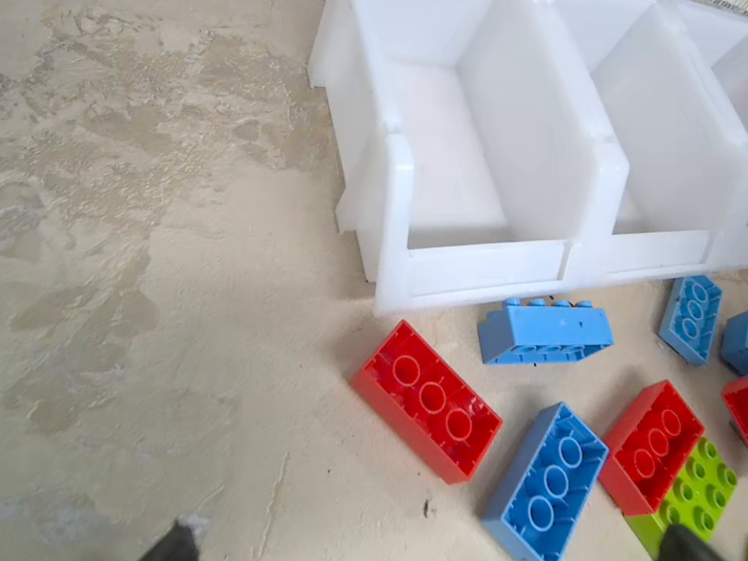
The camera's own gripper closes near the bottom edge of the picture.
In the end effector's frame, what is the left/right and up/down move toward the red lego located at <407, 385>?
To line the gripper up with the red lego located at <407, 385> in its own frame, it should move 1 centimeter left and 6 centimeters down.

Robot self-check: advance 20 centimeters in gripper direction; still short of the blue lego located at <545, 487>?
no

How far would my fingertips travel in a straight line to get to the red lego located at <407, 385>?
The fingertips are 13 centimeters from the red lego located at <407, 385>.

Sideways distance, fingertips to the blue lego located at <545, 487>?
Roughly 6 centimeters right.

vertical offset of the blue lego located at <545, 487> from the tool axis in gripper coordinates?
For the arm to point straight at the blue lego located at <545, 487>, its up/down shift in gripper coordinates is 10 centimeters down.

